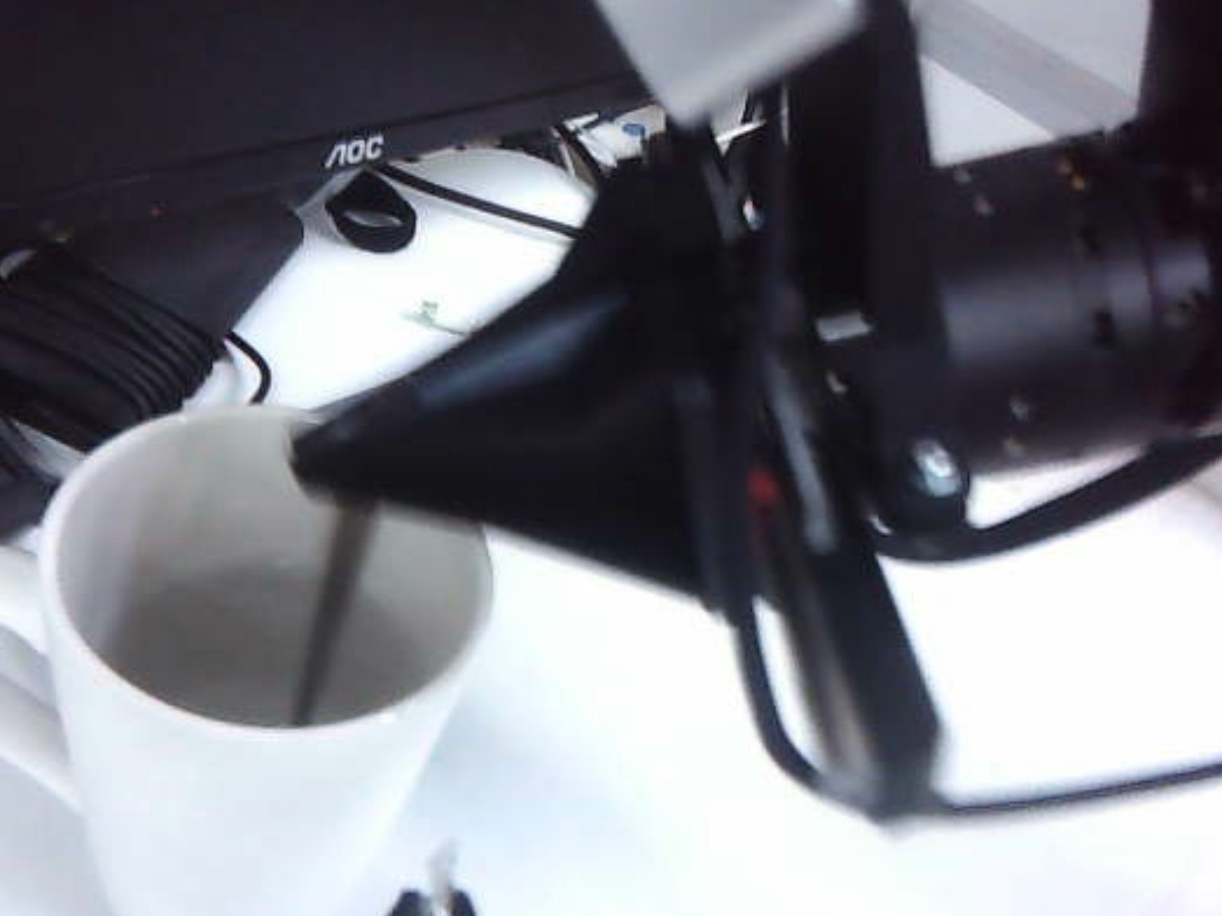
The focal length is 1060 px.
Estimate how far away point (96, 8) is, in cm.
26.6
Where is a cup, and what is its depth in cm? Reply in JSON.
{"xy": [162, 599], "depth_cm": 22.9}
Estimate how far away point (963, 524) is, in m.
0.163
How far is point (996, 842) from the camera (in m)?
0.358
